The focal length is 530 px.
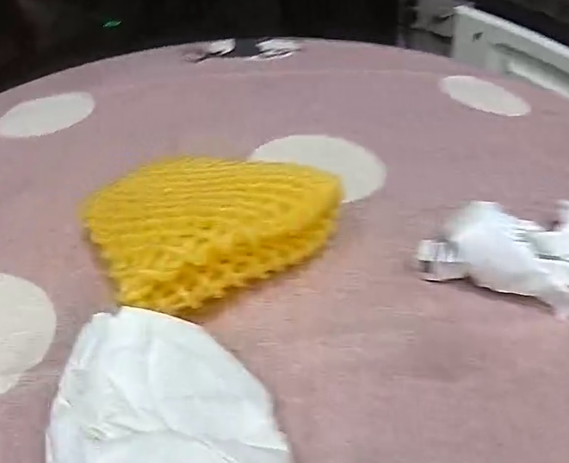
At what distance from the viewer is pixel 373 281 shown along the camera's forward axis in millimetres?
208

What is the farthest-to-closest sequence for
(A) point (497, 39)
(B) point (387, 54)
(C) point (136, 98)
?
(A) point (497, 39), (B) point (387, 54), (C) point (136, 98)

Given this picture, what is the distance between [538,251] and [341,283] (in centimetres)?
8.2

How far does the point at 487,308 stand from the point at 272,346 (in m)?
0.090

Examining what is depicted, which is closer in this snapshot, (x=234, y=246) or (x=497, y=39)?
(x=234, y=246)

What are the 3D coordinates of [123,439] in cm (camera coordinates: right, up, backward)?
(-4.0, -5.2, -12.1)

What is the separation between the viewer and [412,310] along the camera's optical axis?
197 mm

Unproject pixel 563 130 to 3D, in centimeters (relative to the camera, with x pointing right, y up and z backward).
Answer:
(21.0, 8.5, -35.6)

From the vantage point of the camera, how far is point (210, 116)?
322mm

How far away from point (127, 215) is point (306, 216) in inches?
2.61

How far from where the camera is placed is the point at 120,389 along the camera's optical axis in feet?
0.439

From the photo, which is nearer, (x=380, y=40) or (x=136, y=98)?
(x=136, y=98)

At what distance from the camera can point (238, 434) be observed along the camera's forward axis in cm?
13.6

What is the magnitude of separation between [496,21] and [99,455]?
2.257 feet

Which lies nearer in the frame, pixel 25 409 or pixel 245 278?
pixel 25 409

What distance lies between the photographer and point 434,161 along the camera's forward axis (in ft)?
0.956

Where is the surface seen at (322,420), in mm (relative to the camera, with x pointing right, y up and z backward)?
(13, -57, -156)

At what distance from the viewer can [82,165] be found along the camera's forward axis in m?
0.273

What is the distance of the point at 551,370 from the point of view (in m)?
0.178

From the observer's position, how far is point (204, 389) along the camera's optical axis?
0.142m

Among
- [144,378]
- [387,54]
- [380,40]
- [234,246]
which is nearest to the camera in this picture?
[144,378]

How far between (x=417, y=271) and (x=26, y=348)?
156mm

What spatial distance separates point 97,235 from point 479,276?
0.483 feet
